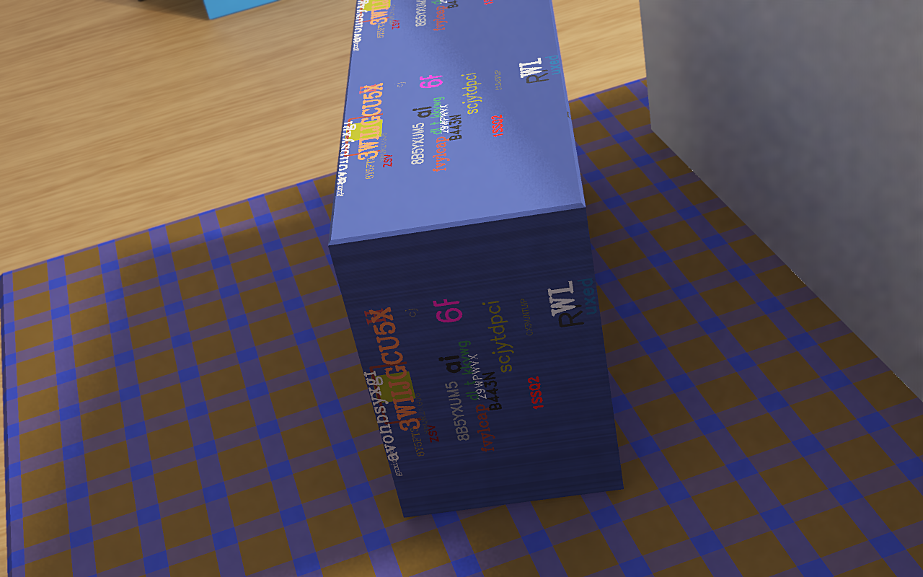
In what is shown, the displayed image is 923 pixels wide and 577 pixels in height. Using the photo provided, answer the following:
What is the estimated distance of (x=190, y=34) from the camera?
7.172 feet

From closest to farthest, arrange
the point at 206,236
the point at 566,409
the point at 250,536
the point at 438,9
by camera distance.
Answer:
the point at 566,409, the point at 250,536, the point at 438,9, the point at 206,236

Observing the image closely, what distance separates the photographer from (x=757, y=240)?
0.424 metres

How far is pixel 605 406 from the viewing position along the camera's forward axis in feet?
1.081

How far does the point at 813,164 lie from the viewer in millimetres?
371

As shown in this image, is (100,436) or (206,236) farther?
(206,236)

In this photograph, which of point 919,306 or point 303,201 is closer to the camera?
point 919,306

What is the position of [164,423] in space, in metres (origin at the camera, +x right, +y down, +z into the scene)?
(-0.089, 0.040, 0.401)

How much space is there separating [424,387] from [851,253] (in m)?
0.128

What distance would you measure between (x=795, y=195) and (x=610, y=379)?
0.076m

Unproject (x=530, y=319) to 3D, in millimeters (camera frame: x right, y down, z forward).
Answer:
(16, 7, 313)

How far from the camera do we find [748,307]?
0.398 metres

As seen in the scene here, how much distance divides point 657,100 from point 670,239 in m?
0.064

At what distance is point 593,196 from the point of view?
0.460 metres

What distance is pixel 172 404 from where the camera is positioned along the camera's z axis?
0.407 m

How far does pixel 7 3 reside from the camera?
7.998 ft

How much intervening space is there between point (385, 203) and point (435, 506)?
0.288ft

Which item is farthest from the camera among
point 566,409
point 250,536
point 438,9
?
point 438,9

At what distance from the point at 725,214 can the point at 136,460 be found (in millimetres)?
202

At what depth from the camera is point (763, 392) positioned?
368 mm

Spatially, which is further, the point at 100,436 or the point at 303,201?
the point at 303,201

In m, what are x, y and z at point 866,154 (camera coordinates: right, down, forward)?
(0.103, -0.034, 0.340)

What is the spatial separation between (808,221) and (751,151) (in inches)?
1.34
